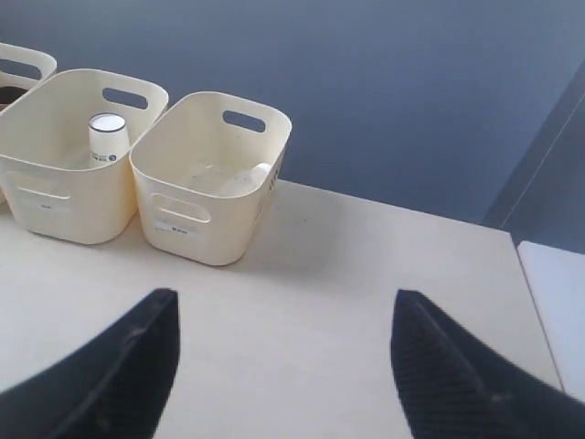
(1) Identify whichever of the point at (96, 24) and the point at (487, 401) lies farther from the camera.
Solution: the point at (96, 24)
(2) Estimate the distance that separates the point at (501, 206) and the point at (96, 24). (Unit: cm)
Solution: 103.4cm
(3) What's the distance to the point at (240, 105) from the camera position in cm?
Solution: 72.5cm
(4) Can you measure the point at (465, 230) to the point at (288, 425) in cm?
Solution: 46.4cm
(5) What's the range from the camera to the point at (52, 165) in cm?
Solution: 71.3cm
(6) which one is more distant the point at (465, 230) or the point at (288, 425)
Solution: the point at (465, 230)
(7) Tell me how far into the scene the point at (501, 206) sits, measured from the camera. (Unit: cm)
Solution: 109.9cm
